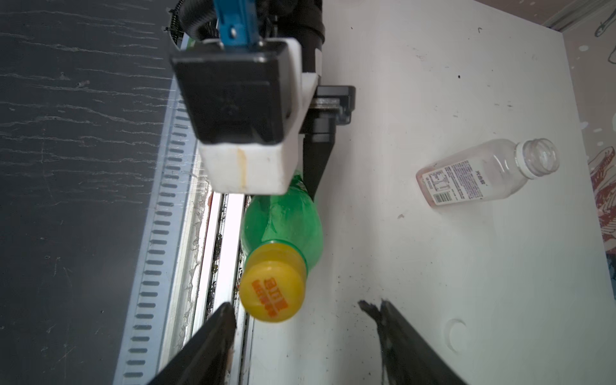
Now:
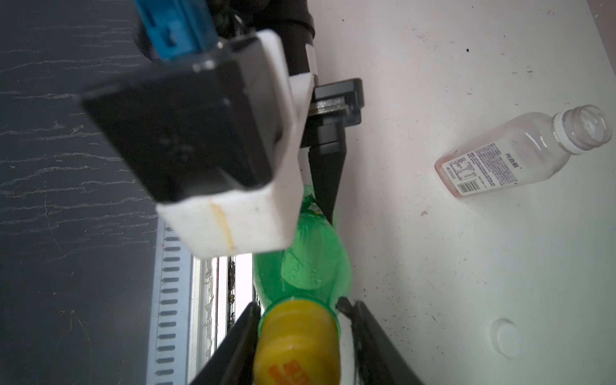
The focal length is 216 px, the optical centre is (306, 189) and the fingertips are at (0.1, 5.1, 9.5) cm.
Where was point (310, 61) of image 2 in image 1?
[317, 64]
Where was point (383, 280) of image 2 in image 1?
[357, 270]
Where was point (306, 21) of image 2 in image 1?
[319, 29]
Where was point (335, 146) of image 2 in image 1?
[326, 137]
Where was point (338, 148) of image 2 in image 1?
[329, 139]
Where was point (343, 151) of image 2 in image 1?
[332, 142]
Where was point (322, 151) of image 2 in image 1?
[314, 139]
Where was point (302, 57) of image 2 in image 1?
[311, 59]
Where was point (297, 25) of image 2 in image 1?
[311, 32]
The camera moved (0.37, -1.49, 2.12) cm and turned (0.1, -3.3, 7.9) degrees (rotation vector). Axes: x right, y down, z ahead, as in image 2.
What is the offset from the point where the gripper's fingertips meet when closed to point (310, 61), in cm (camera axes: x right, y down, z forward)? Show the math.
Match in image 1: (317, 64)
Lens distortion: small
Without the rotation = (317, 64) rotated by (-0.1, 3.3, -7.9) degrees = (312, 63)
Parallax in x = 312 − 310 = 2 px, too small to triangulate
Depth by eye ≈ 12.6 cm
Right of the camera ≈ 0.3 cm
Down from the camera ≈ -7.0 cm
Offset = (right, down, depth) − fingertips = (0.3, -7.0, 12.6) − (0.1, 5.1, 9.5) = (0.2, -12.1, 3.1) cm
Would the fingertips close on that exact spot? no
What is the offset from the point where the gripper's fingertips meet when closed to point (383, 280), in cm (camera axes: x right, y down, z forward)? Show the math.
Match in image 1: (357, 270)
Lens distortion: small
Without the rotation = (357, 270) rotated by (-0.1, 3.3, -7.9) degrees = (381, 263)
Parallax in y = 263 − 280 = -17 px
Pixels from centre = 263 − 189 = 74 px
Depth = (focal length × move down − pixels from centre × move ahead) / parallax = (216 × (-1.49) − 74 × 2.12) / (-17) = (-321.84 − 156.88) / (-17) = -478.72 / (-17) = 28.2 cm
Right of the camera ≈ 10.1 cm
Down from the camera ≈ 11.0 cm
Offset = (right, down, depth) − fingertips = (10.1, 11.0, 28.2) − (0.1, 5.1, 9.5) = (10.0, 5.9, 18.7) cm
Would the fingertips close on that exact spot? no
